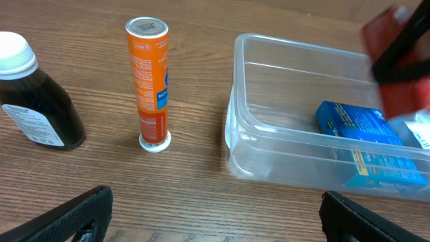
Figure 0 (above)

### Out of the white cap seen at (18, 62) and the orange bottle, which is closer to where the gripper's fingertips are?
the orange bottle

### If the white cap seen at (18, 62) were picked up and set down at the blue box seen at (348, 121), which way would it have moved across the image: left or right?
right

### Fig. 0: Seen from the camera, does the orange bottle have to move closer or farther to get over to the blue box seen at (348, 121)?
farther

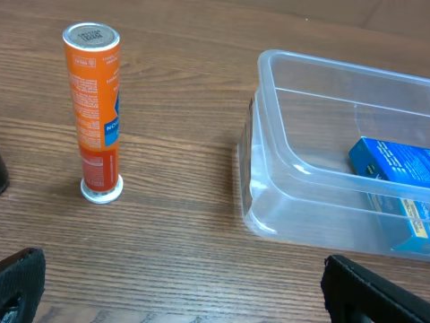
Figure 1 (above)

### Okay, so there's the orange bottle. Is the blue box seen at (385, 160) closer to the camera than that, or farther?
farther

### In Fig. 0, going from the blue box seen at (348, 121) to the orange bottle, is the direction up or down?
up

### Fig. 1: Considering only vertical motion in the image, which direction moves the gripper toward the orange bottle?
up

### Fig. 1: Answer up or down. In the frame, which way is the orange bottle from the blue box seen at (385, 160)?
up

